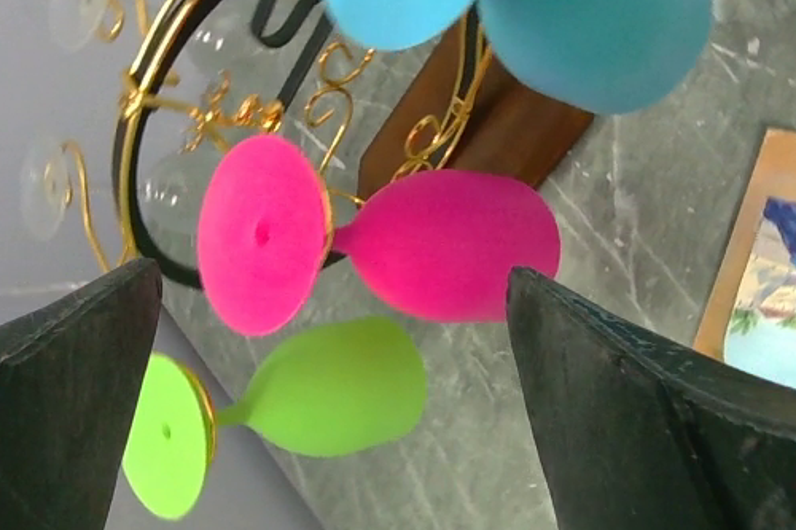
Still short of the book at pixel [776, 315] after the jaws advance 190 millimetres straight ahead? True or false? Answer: False.
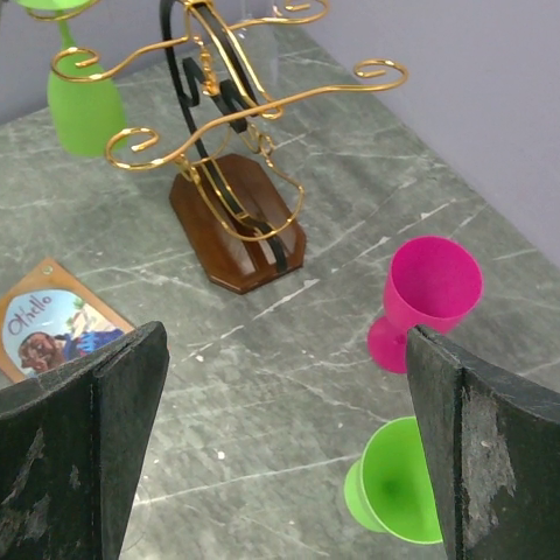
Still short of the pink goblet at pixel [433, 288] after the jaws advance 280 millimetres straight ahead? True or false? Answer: False.
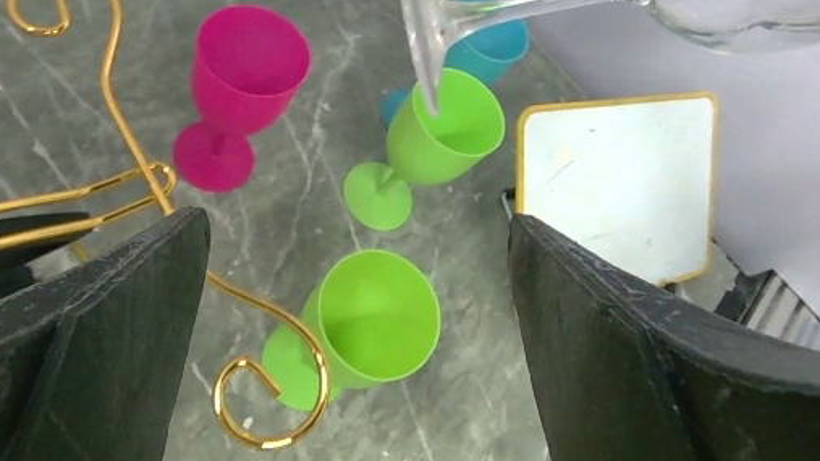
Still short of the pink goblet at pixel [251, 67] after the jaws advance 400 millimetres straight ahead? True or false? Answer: False.
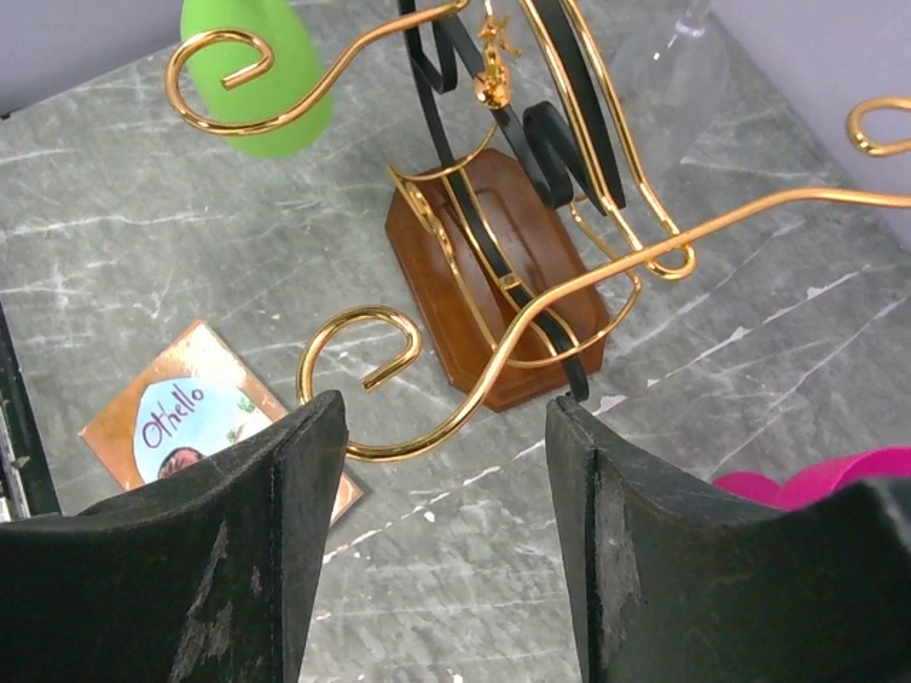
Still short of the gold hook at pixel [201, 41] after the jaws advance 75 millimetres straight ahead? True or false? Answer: True.
